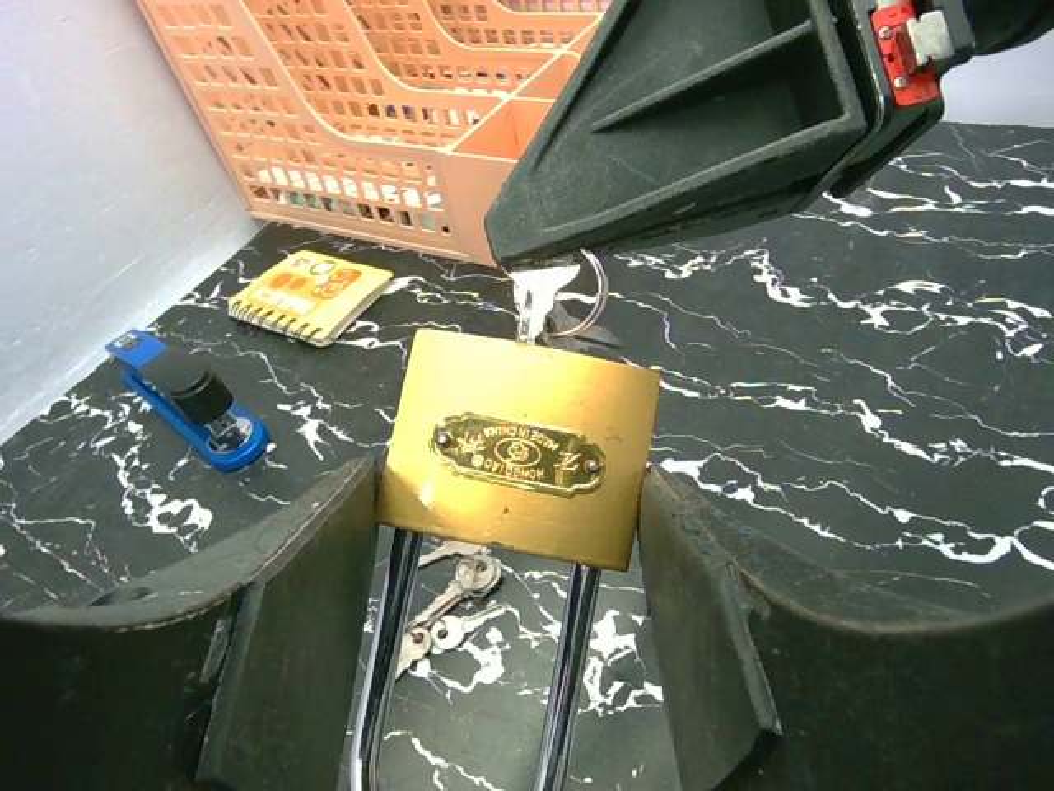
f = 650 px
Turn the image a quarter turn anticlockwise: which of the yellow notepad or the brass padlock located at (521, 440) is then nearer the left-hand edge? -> the yellow notepad
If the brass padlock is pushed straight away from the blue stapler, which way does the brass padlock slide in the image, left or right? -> right
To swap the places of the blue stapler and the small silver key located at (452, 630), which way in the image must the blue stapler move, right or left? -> right
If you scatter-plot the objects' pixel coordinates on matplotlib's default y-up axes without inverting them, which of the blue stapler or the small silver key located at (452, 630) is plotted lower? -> the blue stapler
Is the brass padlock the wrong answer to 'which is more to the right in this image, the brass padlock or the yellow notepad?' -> no
